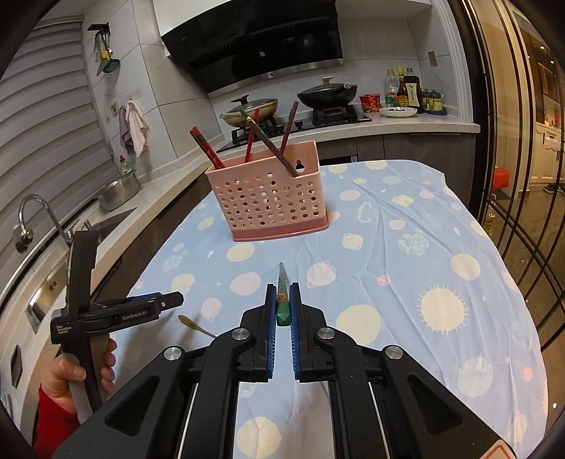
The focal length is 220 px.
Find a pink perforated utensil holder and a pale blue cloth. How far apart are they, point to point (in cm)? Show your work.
Pink perforated utensil holder: pixel (263, 203), depth: about 35.9 cm
Pale blue cloth: pixel (405, 252), depth: about 28.6 cm
Offset across the image: about 22.5 cm
Depth offset = 35.9 - 28.6 = 7.3 cm
Distance = sqrt(offset across the image^2 + depth offset^2) = sqrt(22.5^2 + 7.3^2) = 23.7 cm
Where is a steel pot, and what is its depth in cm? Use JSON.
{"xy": [328, 94], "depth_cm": 85.6}
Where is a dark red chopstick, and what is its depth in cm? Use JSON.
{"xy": [295, 106], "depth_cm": 31.8}
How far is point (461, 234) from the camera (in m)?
0.28
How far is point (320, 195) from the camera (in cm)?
35.2
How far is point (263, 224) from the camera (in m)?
0.39
